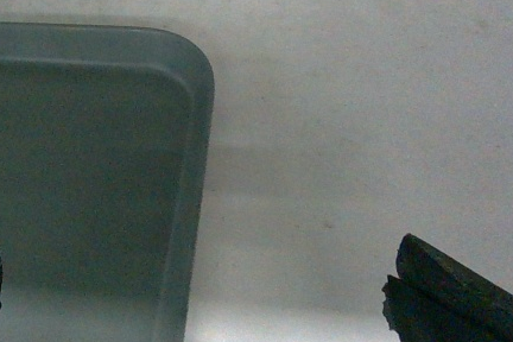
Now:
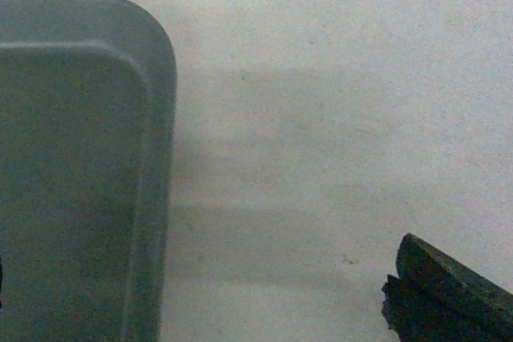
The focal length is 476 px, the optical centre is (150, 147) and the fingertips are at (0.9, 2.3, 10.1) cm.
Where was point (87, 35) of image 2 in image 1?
[148, 59]
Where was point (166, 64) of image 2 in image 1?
[206, 84]
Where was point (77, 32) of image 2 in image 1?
[141, 57]
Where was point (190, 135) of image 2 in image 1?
[218, 140]
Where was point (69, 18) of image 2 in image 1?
[136, 46]
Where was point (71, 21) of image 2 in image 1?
[138, 49]
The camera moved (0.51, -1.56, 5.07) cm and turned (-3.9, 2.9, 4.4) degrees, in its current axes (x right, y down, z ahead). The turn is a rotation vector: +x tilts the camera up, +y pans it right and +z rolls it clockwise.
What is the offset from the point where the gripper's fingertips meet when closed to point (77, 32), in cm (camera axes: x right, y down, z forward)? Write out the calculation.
Match in image 1: (141, 57)
Lens distortion: small
With the camera's turn undone = (141, 57) rotated by (3.9, -2.9, -4.4) degrees = (108, 25)
Shift in x = 108 - 77 = 31 px
Pixels from centre = 108 - 150 = -42 px
Depth = (focal length · move right - pixels from centre · move ahead) / shift = (476 · 0.51 - (-42) · 5.07) / 31 = (242.76 - (-212.94)) / 31 = 455.7 / 31 = 14.7 cm
Right of the camera = (x - centre x) · depth / focal length = (77 - 150) · 14.7 / 476 = -2.3 cm
Down from the camera = (y - centre y) · depth / focal length = (32 - 147) · 14.7 / 476 = -3.6 cm
From the fingertips = (right, down, depth) - fingertips = (-2.3, -3.6, 14.7) - (0.9, 2.3, 10.1) = (-3.2, -5.9, 4.6) cm
Would closing now pinch that exact spot? no
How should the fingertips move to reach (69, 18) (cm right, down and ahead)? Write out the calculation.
Match in image 1: (136, 46)
Lens distortion: small
With the camera's turn undone = (136, 46) rotated by (3.9, -2.9, -4.4) degrees = (102, 14)
Shift in x = 102 - 69 = 33 px
Pixels from centre = 102 - 150 = -48 px
Depth = (focal length · move right - pixels from centre · move ahead) / shift = (476 · 0.51 - (-48) · 5.07) / 33 = (242.76 - (-243.36)) / 33 = 486.12 / 33 = 14.7 cm
Right of the camera = (x - centre x) · depth / focal length = (69 - 150) · 14.7 / 476 = -2.5 cm
Down from the camera = (y - centre y) · depth / focal length = (18 - 147) · 14.7 / 476 = -4.0 cm
From the fingertips = (right, down, depth) - fingertips = (-2.5, -4.0, 14.7) - (0.9, 2.3, 10.1) = (-3.4, -6.3, 4.6) cm
Would closing now pinch that exact spot? no
